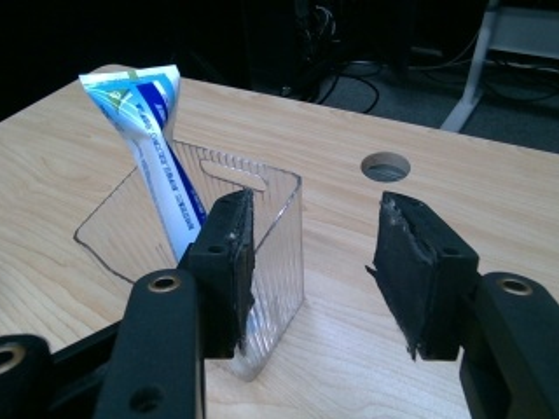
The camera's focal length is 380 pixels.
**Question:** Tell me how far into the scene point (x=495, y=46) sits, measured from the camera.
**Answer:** 139.6 centimeters

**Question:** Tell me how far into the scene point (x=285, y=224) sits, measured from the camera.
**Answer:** 20.6 centimeters

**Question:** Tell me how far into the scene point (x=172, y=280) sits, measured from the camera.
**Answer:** 7.1 centimeters

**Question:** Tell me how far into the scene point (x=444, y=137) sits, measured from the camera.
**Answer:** 41.3 centimeters

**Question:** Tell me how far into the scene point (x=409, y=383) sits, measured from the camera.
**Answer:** 23.9 centimeters

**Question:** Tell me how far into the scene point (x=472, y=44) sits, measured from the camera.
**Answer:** 168.3 centimeters

